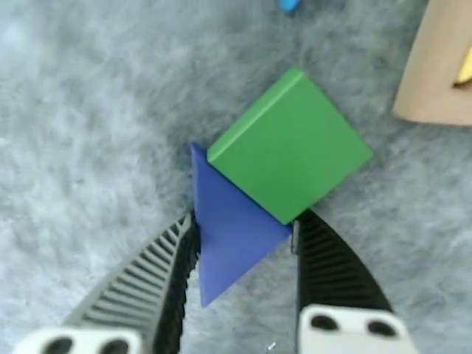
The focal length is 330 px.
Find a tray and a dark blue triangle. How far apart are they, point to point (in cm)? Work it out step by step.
Tray: pixel (435, 73), depth ≈ 8.5 cm
Dark blue triangle: pixel (229, 229), depth ≈ 11.0 cm
Offset across the image ≈ 6.9 cm
Depth offset = 11.0 − 8.5 = 2.5 cm
Distance = √(offset across the image² + depth offset²) = √(6.9² + 2.5²) = 7.3 cm
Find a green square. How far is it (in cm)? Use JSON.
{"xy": [289, 155], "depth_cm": 9.5}
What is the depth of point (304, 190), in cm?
10.2
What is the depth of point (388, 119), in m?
0.10
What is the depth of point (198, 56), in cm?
8.9
